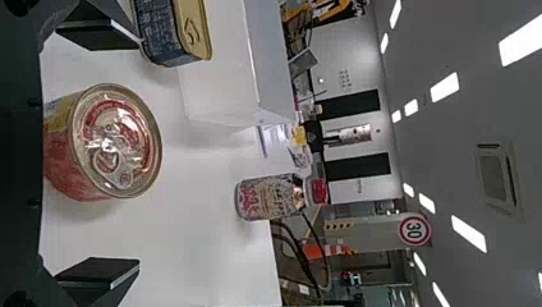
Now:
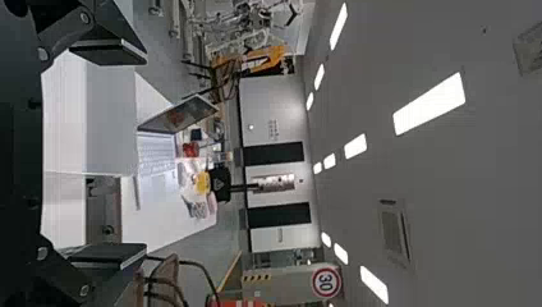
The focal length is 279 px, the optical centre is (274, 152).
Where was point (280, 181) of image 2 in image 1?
[356, 132]
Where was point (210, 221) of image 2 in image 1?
[308, 172]
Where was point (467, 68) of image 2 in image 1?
out of view
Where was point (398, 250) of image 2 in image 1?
[501, 196]
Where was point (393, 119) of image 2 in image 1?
[498, 48]
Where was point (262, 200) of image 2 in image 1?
[338, 153]
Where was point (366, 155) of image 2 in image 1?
[458, 96]
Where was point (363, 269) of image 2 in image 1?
[454, 218]
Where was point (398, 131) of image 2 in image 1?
[505, 61]
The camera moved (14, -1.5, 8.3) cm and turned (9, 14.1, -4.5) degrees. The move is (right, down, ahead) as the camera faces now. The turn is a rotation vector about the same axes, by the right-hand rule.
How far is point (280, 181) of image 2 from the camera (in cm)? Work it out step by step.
Match in image 1: (356, 132)
Lens distortion: small
Without the rotation = (356, 132) rotated by (-9, -14.1, 4.5) degrees = (285, 180)
Parallax in x = 285 - 280 = 5 px, too small to triangulate
Depth by eye: about 816.6 cm
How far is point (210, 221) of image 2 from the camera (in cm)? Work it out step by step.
Match in image 1: (308, 172)
Lens distortion: small
Without the rotation = (308, 172) rotated by (-9, -14.1, 4.5) degrees = (235, 217)
Parallax in x = 235 - 210 = 25 px
Pixels from centre = 235 - 274 = -39 px
Depth = (focal length * move right - pixels from centre * move ahead) / parallax = (279 * 14 - (-39) * 8.3) / 25 = (3906 - (-323.7)) / 25 = 4229.7 / 25 = 169.2 cm
